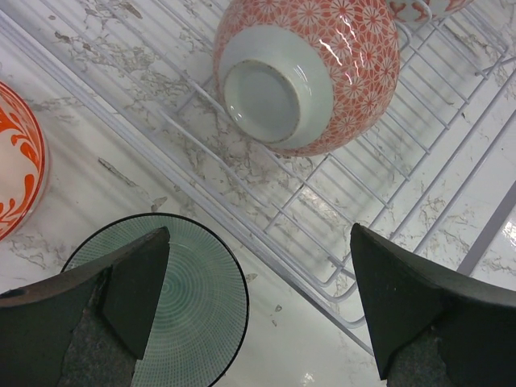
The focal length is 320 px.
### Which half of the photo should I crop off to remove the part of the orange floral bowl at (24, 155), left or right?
Left.

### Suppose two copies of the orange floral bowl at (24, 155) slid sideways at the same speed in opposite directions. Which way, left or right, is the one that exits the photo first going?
Left.

